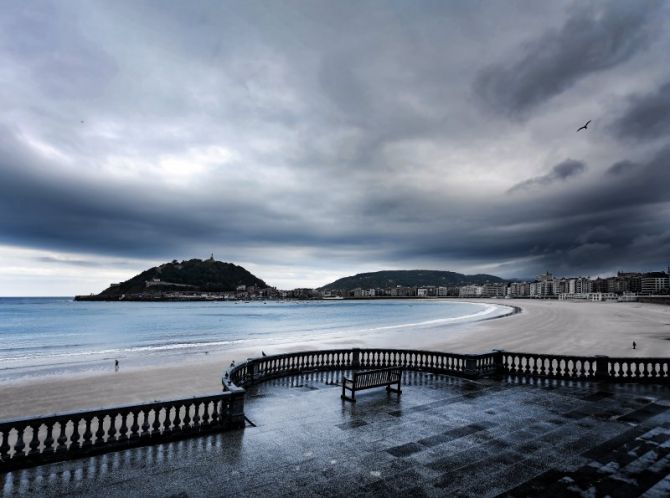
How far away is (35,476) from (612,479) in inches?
407

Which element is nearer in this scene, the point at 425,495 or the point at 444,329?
the point at 425,495

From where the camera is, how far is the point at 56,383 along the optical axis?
2289cm

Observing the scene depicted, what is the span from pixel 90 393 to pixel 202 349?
67.2 feet

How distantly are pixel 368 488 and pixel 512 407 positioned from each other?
6.72 meters

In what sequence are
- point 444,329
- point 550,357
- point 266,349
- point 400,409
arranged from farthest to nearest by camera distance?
point 444,329 → point 266,349 → point 550,357 → point 400,409

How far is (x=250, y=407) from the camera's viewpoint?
36.4ft

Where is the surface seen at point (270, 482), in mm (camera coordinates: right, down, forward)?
(-1137, 4115, 6754)

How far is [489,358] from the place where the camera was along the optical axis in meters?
15.8

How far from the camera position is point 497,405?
11.5 metres

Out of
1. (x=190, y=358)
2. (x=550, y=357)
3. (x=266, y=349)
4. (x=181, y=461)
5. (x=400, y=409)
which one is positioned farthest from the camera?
(x=266, y=349)

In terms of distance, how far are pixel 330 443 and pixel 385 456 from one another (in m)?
1.33

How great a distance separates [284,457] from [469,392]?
7.68 metres

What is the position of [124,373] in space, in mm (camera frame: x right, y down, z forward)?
(-14099, 8339, 25672)

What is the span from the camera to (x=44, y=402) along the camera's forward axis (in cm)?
1825

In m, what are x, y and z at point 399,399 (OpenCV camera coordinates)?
(2.04, 4.77, 12.15)

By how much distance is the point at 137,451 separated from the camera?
317 inches

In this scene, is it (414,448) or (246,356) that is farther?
(246,356)

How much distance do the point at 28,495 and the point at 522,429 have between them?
10128mm

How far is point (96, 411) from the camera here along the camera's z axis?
820 centimetres

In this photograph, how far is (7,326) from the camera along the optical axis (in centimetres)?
7525

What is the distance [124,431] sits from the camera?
830 centimetres

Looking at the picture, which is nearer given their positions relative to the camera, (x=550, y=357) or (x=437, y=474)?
(x=437, y=474)
